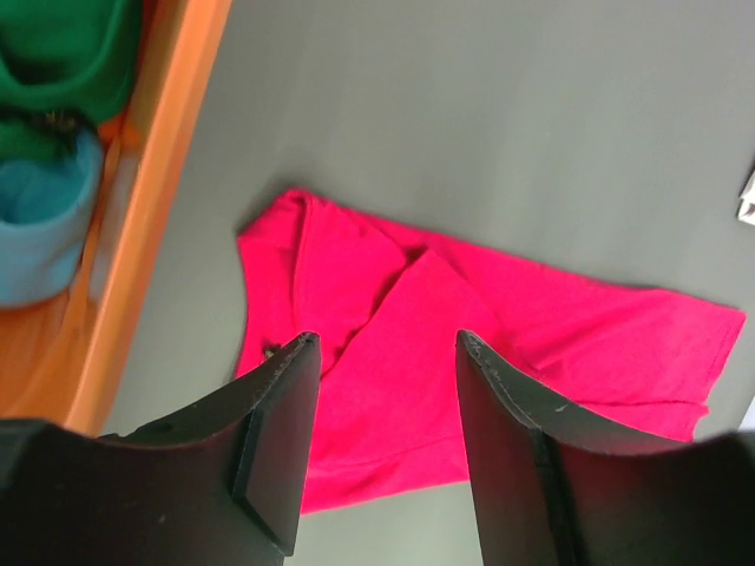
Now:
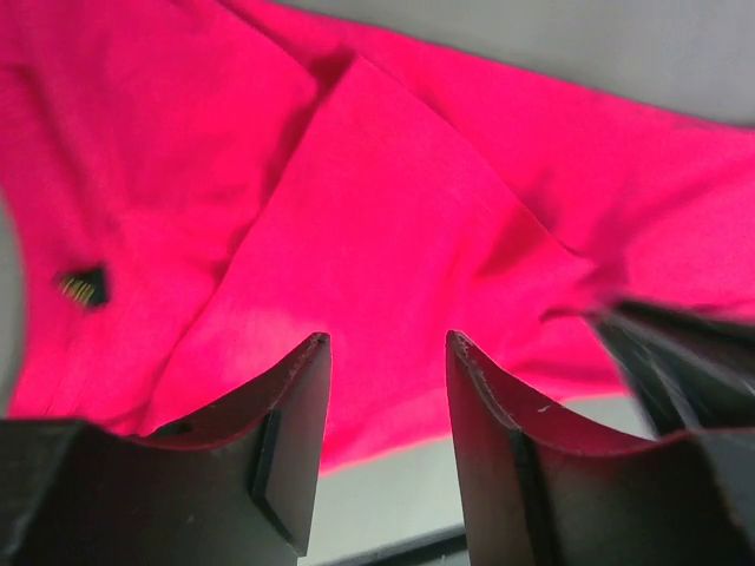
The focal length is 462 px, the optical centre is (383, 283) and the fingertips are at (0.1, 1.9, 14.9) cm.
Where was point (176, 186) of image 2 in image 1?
[331, 306]
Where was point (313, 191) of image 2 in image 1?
[394, 313]
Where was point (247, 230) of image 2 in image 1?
[358, 331]
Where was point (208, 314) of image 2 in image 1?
[328, 376]
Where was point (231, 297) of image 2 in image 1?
[342, 369]
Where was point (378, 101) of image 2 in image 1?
[434, 269]
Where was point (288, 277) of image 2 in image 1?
[372, 360]
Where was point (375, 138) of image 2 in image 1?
[429, 287]
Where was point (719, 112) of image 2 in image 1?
[609, 277]
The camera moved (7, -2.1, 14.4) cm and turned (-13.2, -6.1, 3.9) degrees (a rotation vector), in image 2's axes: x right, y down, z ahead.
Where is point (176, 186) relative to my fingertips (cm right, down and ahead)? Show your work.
Same point in image 1: (331, 306)
Lens distortion: small
Without the rotation = (331, 306) rotated by (13.2, 6.1, -3.9) degrees = (378, 201)
Parallax in x = 378 - 176 = 202 px
Pixels from centre = 378 - 383 = -5 px
Depth = (focal length · move right - pixels from centre · move ahead) / parallax = (462 · 7 - (-5) · 14.4) / 202 = (3234 - (-72)) / 202 = 3306 / 202 = 16.4 cm
Right of the camera = (x - centre x) · depth / focal length = (176 - 383) · 16.4 / 462 = -7.3 cm
Down from the camera = (y - centre y) · depth / focal length = (186 - 283) · 16.4 / 462 = -3.4 cm
Offset = (right, down, depth) - fingertips = (-7.3, -3.4, 16.4) - (0.1, 1.9, 14.9) = (-7.4, -5.3, 1.5) cm
Between the fingers? no
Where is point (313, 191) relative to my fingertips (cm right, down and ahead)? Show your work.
Same point in image 1: (394, 313)
Lens distortion: small
Without the rotation = (394, 313) rotated by (13.2, 6.1, -3.9) degrees = (443, 203)
Parallax in x = 443 - 313 = 130 px
Pixels from centre = 443 - 383 = 60 px
Depth = (focal length · move right - pixels from centre · move ahead) / parallax = (462 · 7 - 60 · 14.4) / 130 = (3234 - 864) / 130 = 2370 / 130 = 18.2 cm
Right of the camera = (x - centre x) · depth / focal length = (313 - 383) · 18.2 / 462 = -2.8 cm
Down from the camera = (y - centre y) · depth / focal length = (191 - 283) · 18.2 / 462 = -3.6 cm
Offset = (right, down, depth) - fingertips = (-2.8, -3.6, 18.2) - (0.1, 1.9, 14.9) = (-2.9, -5.5, 3.3) cm
Between the fingers? no
